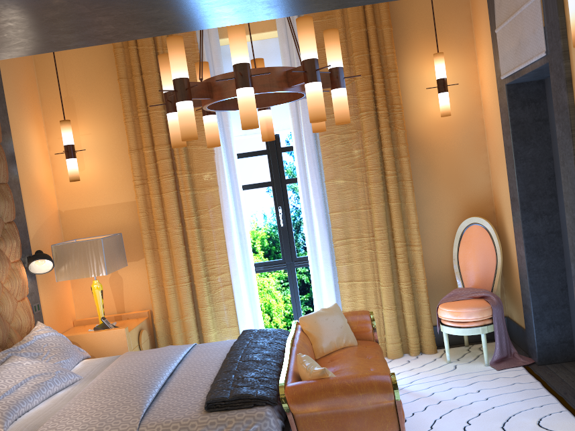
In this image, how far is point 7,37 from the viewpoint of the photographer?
1507 millimetres

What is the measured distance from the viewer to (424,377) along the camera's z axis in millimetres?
4593

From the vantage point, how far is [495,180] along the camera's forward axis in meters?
5.12

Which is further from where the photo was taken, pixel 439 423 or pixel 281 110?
pixel 281 110

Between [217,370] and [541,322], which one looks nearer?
[217,370]

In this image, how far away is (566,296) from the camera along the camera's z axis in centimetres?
446

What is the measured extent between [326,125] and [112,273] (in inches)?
93.4

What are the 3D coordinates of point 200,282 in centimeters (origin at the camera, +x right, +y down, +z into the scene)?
(-76, 59, 523)

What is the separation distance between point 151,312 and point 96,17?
4.36m

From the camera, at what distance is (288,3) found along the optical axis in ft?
5.00

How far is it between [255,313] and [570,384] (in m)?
2.62

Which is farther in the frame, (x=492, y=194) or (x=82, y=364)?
(x=492, y=194)

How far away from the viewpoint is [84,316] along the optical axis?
554cm

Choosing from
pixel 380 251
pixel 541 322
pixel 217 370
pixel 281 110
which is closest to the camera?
pixel 217 370

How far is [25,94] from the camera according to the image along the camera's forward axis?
5.18 m

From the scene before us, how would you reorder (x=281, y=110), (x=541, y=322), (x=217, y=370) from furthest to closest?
(x=281, y=110) → (x=541, y=322) → (x=217, y=370)

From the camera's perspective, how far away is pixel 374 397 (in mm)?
3035

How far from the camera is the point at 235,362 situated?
365 centimetres

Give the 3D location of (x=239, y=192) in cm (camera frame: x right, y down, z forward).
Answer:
(-43, -20, 528)

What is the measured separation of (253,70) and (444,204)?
274cm

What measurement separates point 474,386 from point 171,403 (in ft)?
7.31

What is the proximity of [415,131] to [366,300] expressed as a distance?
1.57 metres

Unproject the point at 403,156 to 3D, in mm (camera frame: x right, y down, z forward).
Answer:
(996, -506, 5074)
